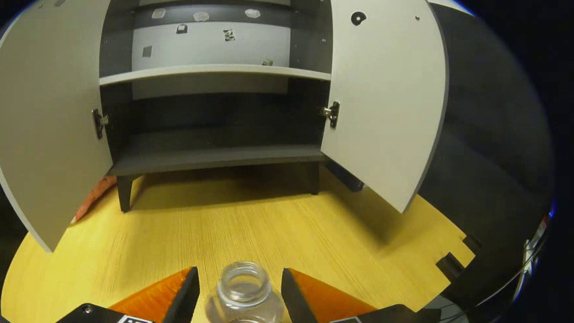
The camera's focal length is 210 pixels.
1. Which sits further from the lens, the yellow table at (x=231, y=221) or the white shelf at (x=215, y=70)?
yellow table
2. Measure how much further back the surface at (x=146, y=57) is relative to the surface at (x=115, y=115). (Unit: mm)
128
3. Give me the depth of the surface at (x=171, y=143). (Unit: mm)
404
